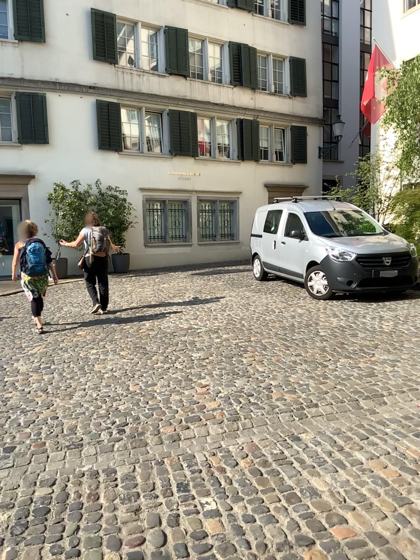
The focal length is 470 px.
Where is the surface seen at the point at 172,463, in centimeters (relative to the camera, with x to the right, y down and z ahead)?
(-24, 114, 288)

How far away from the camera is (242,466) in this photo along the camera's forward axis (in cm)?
279

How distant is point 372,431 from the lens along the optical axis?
10.4ft

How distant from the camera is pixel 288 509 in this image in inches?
92.2

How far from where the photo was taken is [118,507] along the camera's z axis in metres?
2.45

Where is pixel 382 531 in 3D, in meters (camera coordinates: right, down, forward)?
(0.79, 1.16, 2.14)

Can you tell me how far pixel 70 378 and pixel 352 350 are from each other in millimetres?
2904

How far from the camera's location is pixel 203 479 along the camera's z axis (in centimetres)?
268

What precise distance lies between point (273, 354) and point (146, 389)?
1.45m

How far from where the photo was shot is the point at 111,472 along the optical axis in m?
2.82

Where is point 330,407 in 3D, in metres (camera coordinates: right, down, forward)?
(0.92, 0.99, 3.59)

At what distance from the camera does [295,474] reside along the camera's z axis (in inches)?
105

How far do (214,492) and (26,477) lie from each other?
3.85ft

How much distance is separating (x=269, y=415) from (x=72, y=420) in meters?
1.52

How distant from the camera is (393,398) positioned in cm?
371

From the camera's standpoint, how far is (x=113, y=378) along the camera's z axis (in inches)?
177
